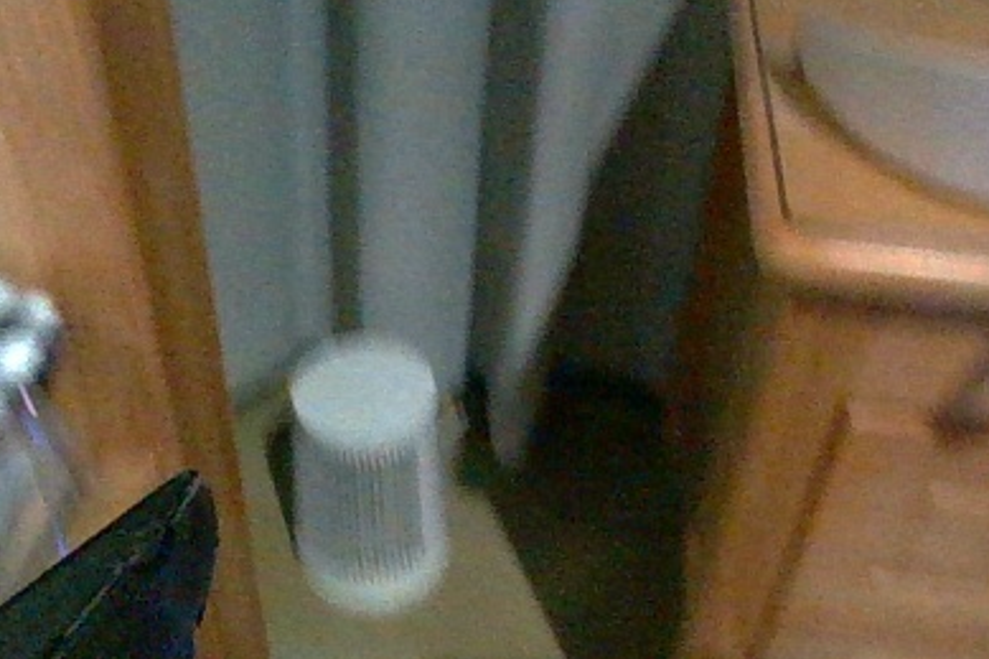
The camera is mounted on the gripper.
Q1. Suppose the picture is drawn on a screen starting at its top row. Which shows up first, the nightstand seen at (908, 545) or the wooden post seen at (97, 110)?
A1. the wooden post

Q2. Towing the nightstand seen at (908, 545) and the wooden post seen at (97, 110) away from the lens together, is the nightstand seen at (908, 545) the trailing one?
A2. no

Q3. If a cloth were dragged sideways across the view toward the left, which would be the final one it met, the nightstand seen at (908, 545) or the wooden post seen at (97, 110)?
A3. the wooden post

Q4. To decrease the gap between the wooden post seen at (97, 110) and the nightstand seen at (908, 545) by moving only the wooden post seen at (97, 110), do I sweep it right or left in the image?
A4. right

